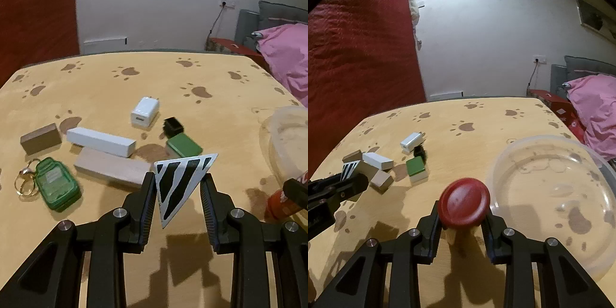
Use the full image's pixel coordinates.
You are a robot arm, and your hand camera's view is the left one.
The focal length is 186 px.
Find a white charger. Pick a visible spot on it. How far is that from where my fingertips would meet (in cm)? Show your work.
Where the fingertips would meet: pixel (177, 178), depth: about 13.1 cm
White charger: pixel (144, 111), depth: about 26.2 cm
Forward = object depth - fingertip depth = 26.2 - 13.1 = 13.1 cm
Right of the fingertips: about -4.7 cm
Down from the fingertips: about -6.2 cm
Straight-line distance = sqrt(forward^2 + right^2 + down^2) = sqrt(13.1^2 + (-4.7)^2 + (-6.2)^2) = 15.2 cm
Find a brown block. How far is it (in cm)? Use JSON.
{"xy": [40, 138], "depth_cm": 19.9}
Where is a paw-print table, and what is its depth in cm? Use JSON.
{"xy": [116, 76], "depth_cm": 36.8}
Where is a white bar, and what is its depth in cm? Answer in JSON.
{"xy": [100, 140], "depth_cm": 20.7}
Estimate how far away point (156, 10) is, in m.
1.382
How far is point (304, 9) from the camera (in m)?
1.549
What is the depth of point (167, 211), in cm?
9.6
